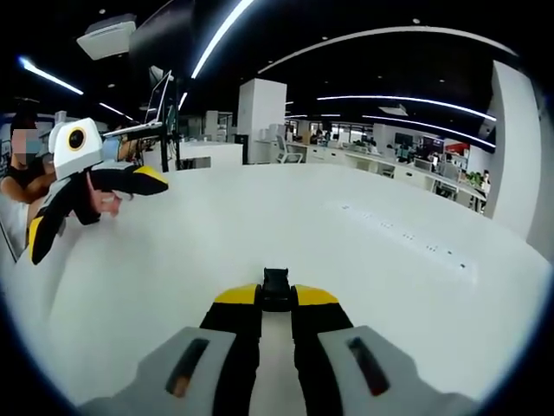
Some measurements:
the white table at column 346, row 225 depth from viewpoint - 10.4 in
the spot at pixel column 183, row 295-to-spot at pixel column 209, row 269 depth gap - 1.4 in
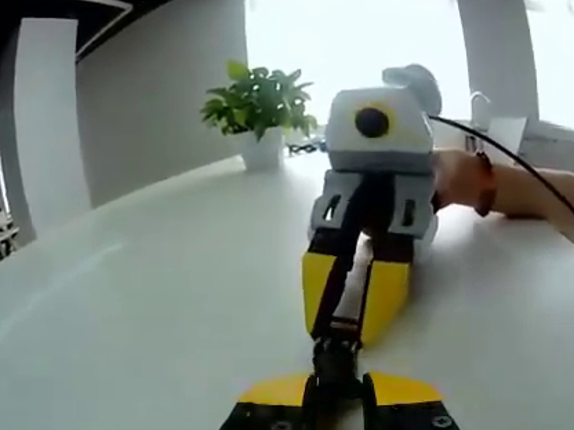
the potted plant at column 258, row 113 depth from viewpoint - 31.5 in
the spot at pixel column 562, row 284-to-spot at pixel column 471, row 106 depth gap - 63.9 in
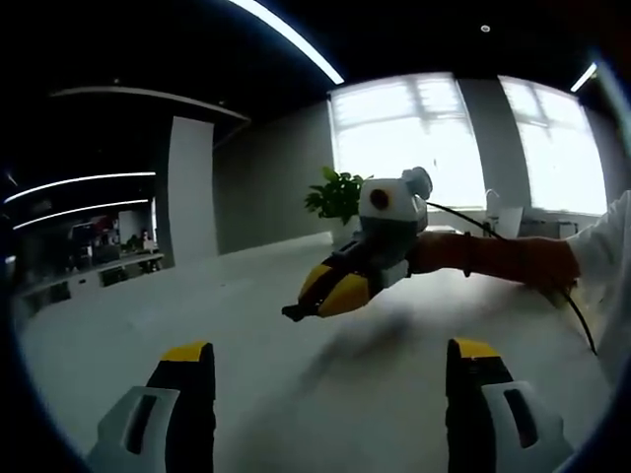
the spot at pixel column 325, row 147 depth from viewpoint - 96.4 in
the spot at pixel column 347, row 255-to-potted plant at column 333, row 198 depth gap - 27.2 in
